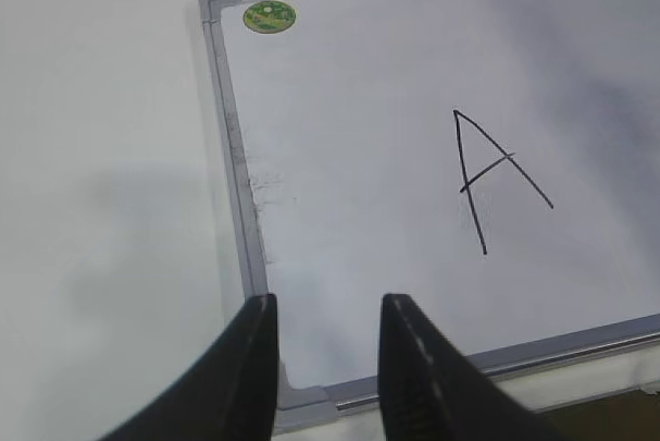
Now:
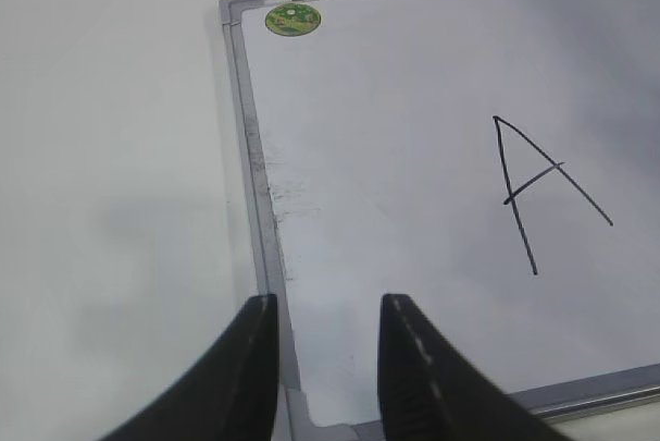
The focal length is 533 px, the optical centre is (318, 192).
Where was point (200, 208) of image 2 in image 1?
[187, 199]
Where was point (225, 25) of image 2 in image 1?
[205, 23]
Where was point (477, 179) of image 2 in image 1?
[437, 169]
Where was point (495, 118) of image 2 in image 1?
[455, 112]
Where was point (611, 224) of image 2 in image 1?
[552, 207]
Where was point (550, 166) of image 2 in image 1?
[502, 156]
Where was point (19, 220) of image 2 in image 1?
[18, 212]
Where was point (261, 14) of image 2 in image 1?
[239, 11]
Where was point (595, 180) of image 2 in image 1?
[541, 168]
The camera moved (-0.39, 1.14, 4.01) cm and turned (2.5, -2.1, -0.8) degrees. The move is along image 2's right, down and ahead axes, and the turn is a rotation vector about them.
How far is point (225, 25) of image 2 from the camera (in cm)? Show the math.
Match in image 1: (205, 23)
Lens distortion: small
Corrected for the turn = (205, 23) rotated by (-2.5, 2.1, 0.8) degrees = (229, 48)
Parallax in y = 48 − 25 = 23 px
Pixels from centre = 48 − 192 = -144 px
Depth = (focal length × move down − pixels from centre × move ahead) / parallax = (533 × 1.14 − (-144) × 4.01) / 23 = (607.62 − (-577.44)) / 23 = 1185.06 / 23 = 51.5 cm
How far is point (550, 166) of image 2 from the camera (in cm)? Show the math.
Match in image 1: (502, 156)
Lens distortion: small
Corrected for the turn = (502, 156) rotated by (-2.5, 2.1, 0.8) degrees = (524, 182)
Parallax in x = 524 − 550 = -26 px
Pixels from centre = 524 − 318 = 206 px
Depth = (focal length × move right − pixels from centre × move ahead) / parallax = (533 × (-0.39) − 206 × 4.01) / (-26) = (-207.87 − 826.06) / (-26) = -1033.93 / (-26) = 39.8 cm
